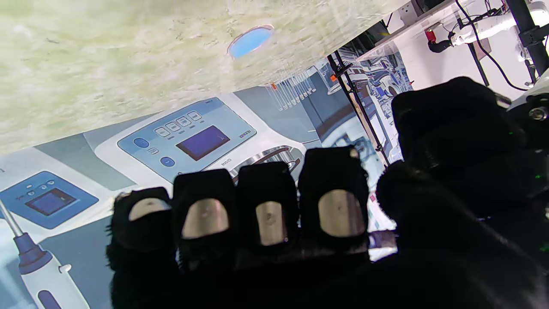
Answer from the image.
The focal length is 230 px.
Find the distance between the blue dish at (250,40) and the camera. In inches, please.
15.7 in.
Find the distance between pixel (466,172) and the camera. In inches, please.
4.3 in.
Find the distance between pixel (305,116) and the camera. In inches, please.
39.5 in.
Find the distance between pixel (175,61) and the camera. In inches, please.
13.4 in.
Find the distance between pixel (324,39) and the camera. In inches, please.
25.1 in.
